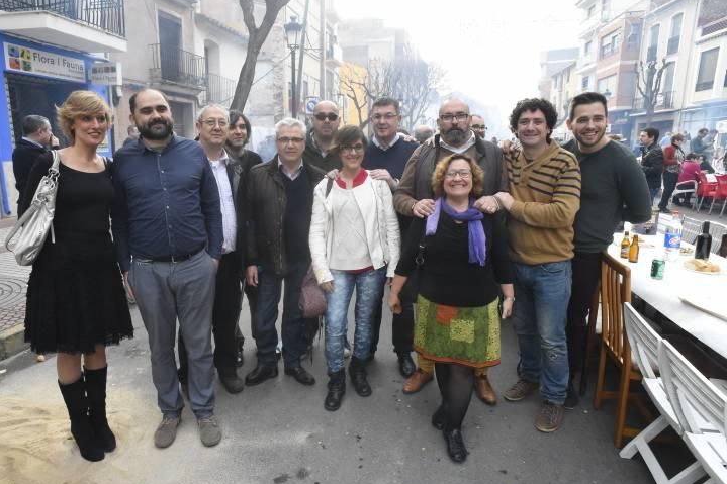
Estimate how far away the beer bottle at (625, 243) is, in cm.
423.8
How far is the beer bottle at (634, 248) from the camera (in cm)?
399.2
